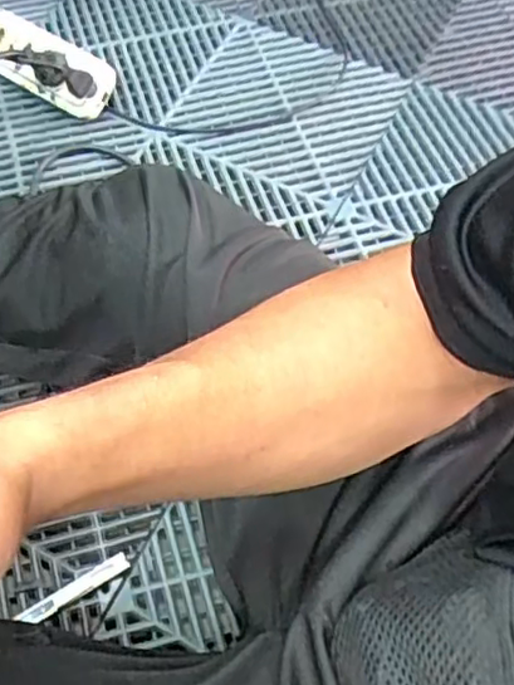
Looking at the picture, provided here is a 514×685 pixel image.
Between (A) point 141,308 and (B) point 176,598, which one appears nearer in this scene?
(A) point 141,308

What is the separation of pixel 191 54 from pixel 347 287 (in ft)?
1.706

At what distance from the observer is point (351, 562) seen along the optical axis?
1.269 ft

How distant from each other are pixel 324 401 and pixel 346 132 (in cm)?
48.8

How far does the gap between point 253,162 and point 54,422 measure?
20.17 inches

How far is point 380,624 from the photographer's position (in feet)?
1.160

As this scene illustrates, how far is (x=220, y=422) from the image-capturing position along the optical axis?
30.6 cm

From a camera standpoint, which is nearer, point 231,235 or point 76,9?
point 231,235

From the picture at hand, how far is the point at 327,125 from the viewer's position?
75.9 centimetres

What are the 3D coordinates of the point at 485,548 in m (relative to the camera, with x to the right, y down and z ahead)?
(0.099, 0.091, 0.357)

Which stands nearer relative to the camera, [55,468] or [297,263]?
[55,468]

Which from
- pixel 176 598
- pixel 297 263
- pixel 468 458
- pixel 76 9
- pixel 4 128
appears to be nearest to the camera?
pixel 468 458

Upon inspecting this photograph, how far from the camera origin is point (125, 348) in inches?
19.59

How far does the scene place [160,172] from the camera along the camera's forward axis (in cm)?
49.3

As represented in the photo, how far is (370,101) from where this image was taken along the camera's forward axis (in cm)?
77.8

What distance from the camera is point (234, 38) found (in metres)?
0.800

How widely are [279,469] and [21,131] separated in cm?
52.1

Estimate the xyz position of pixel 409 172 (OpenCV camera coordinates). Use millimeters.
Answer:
(140, -161, 737)

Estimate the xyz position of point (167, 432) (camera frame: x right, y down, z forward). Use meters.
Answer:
(-0.036, 0.035, 0.293)

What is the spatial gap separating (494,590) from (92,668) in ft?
0.577

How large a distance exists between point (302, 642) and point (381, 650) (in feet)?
0.126

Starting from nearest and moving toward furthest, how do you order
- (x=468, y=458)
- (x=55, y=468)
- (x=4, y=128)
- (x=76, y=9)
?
(x=55, y=468) < (x=468, y=458) < (x=4, y=128) < (x=76, y=9)

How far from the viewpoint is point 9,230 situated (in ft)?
1.677
